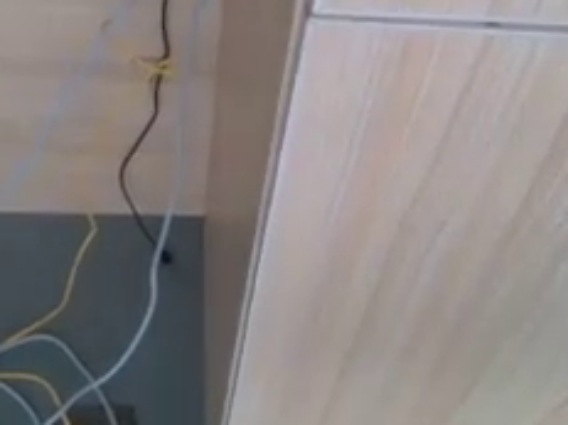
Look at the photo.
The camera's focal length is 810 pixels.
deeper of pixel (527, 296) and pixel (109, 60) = Pixel (109, 60)
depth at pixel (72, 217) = 1236 millimeters
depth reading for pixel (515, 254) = 565 millimeters
